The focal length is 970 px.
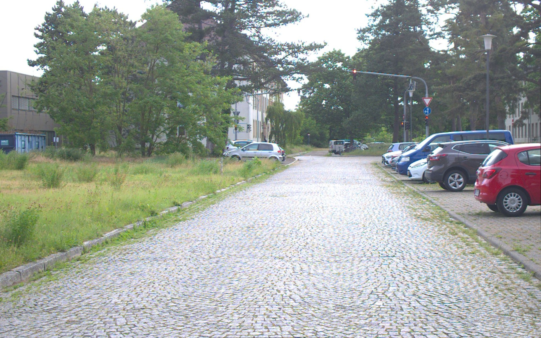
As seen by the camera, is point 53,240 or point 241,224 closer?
point 53,240

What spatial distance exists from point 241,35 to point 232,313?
233 ft

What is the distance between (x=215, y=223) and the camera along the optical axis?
18230 mm

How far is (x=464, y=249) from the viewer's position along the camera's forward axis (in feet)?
45.2

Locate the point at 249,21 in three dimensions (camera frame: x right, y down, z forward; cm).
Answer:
(-151, -1148, 7748)

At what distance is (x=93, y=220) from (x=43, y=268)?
4.25 meters

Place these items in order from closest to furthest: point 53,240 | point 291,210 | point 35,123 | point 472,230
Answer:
point 53,240
point 472,230
point 291,210
point 35,123

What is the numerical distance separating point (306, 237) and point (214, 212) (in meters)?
6.02

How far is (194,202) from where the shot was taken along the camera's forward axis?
76.8 feet

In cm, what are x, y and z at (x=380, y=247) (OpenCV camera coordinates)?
(156, 113, 1346)

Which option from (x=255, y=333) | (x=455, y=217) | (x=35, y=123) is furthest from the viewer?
(x=35, y=123)

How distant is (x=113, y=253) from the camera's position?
13.8 metres

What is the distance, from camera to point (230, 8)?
79.7m

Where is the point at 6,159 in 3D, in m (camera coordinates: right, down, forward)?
(-12.57, -0.30, 46.35)

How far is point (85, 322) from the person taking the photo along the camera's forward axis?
8360mm

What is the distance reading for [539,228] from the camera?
16.9 m

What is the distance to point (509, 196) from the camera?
19.6 meters

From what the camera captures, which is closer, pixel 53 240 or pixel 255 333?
pixel 255 333

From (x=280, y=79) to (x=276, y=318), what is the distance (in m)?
72.0

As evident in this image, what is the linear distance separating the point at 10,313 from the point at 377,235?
7464mm

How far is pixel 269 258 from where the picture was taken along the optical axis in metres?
12.6

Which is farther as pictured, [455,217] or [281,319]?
[455,217]

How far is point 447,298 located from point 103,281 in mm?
3839
